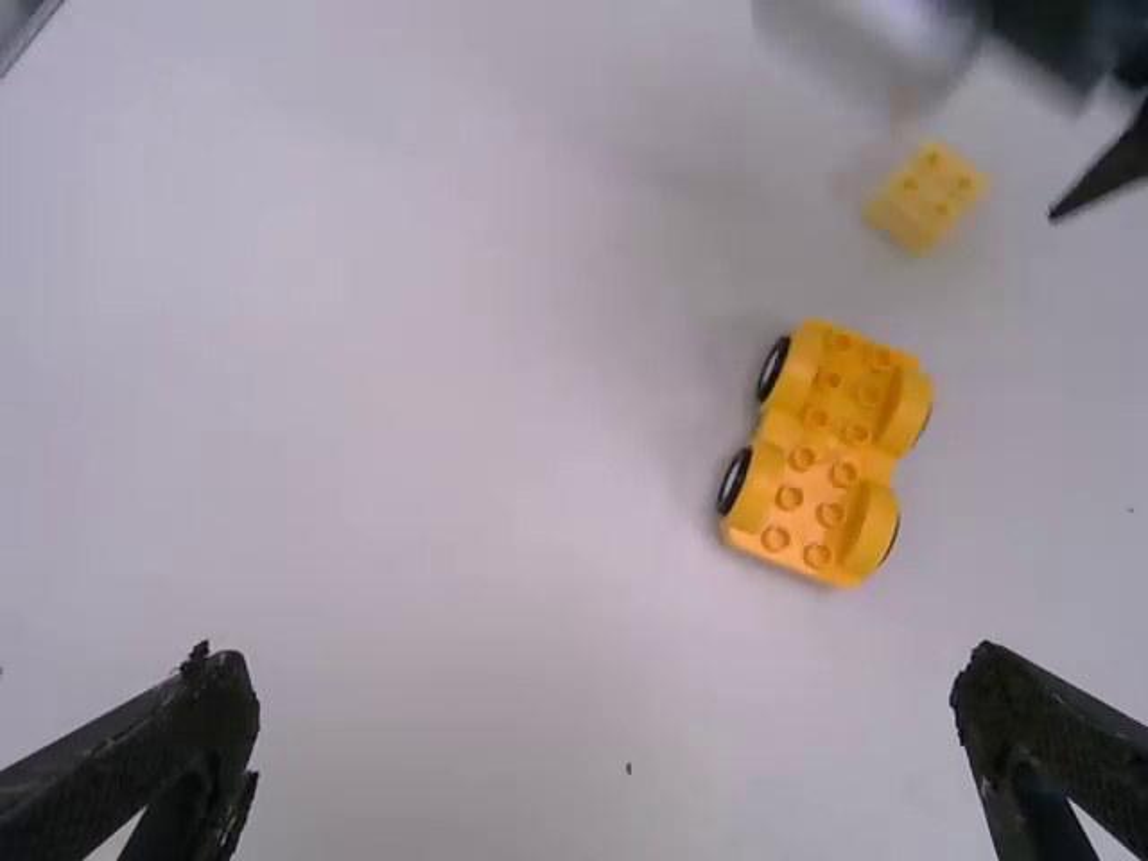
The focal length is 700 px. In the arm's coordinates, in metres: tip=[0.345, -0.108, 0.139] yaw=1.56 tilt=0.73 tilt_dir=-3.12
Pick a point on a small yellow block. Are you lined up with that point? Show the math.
Small yellow block: at (928, 198)
Going straight down, the gripper lands at: (605, 655)
Offset right in the picture ≈ 0.134 m
Offset up in the picture ≈ 0.179 m
Picture right, in the arm's axes = (cos(yaw), sin(yaw)) = (cos(1.56), sin(1.56)) = (0.011, 1.000)
Picture up, in the arm's axes = (-sin(yaw), cos(yaw)) = (-1.000, 0.011)
Move = offset right × picture right + offset up × picture up = 0.134 × (0.011, 1.000) + 0.179 × (-1.000, 0.011) = (-0.178, 0.136) m
New position = tip + move = (0.345, -0.108) + (-0.178, 0.136) = (0.167, 0.028) m
Length of the move = √((-0.178)² + 0.136²) = 0.224 m
Lined up (within 0.02 m)? 0.224 ≥ 0.02, so no
